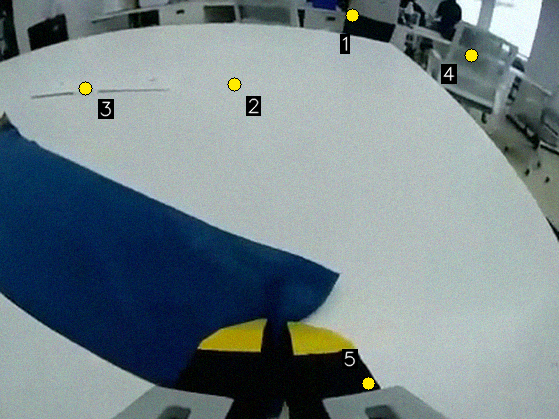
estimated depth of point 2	0.32 meters
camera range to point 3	0.32 meters
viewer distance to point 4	1.29 meters
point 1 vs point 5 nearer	point 5
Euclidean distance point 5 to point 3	0.47 meters
